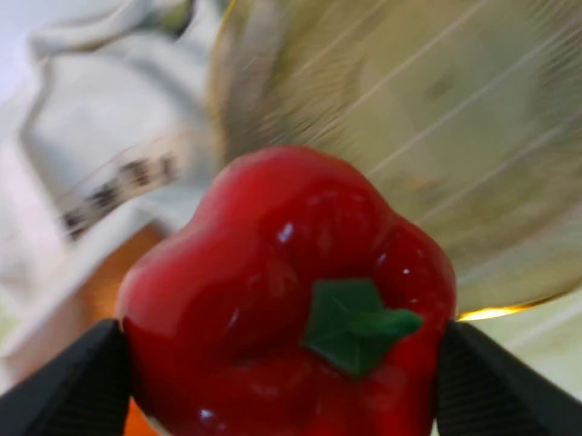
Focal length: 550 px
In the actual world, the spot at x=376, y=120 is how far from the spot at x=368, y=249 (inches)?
9.0 inches

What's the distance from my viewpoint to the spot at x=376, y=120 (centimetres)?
32.4 centimetres

